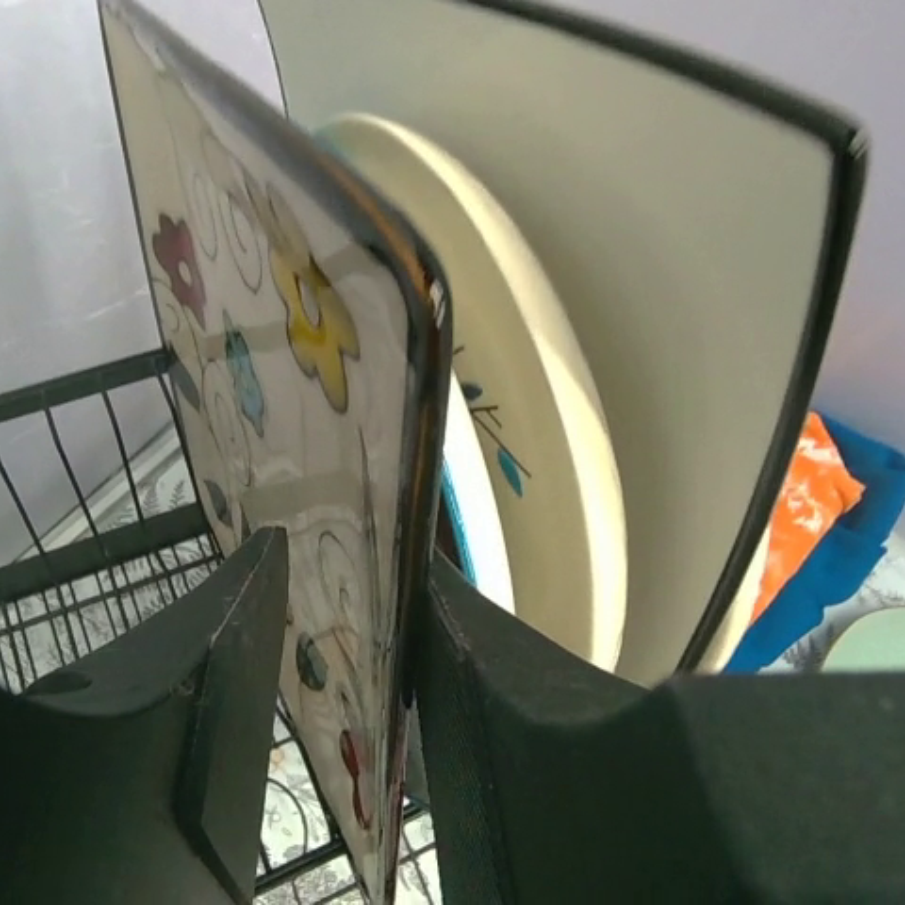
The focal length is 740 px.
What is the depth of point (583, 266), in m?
0.16
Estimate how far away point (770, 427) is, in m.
0.13
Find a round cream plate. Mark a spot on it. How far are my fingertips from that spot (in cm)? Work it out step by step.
Where the fingertips would meet: pixel (340, 549), depth ≈ 14.9 cm
Round cream plate: pixel (519, 362), depth ≈ 15.6 cm
Ahead = object depth − fingertip depth = 15.6 − 14.9 = 0.7 cm
Right of the fingertips ≈ 3.8 cm
Down from the fingertips ≈ -3.8 cm
Straight-line distance = √(ahead² + right² + down²) = √(0.7² + 3.8² + (-3.8)²) = 5.4 cm
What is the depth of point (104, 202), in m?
0.39
